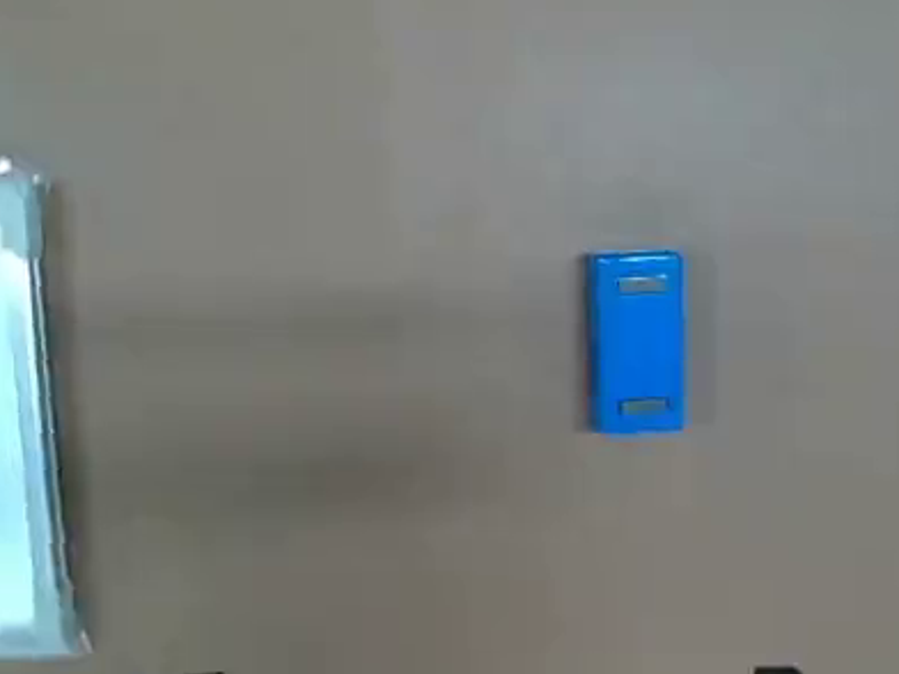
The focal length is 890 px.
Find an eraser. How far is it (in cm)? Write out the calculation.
Location: (636, 345)
Opposite edges: (636, 251), (636, 434)
Size in pixels = 434 - 251 = 183 px
Physical size ≈ 11.0 cm
Distance from the camera = focal length · physical size / size in pixels = 890 · 11.0 / 183 = 53.5 cm
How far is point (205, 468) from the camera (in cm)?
55.2
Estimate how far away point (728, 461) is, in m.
0.568
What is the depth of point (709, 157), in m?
0.535
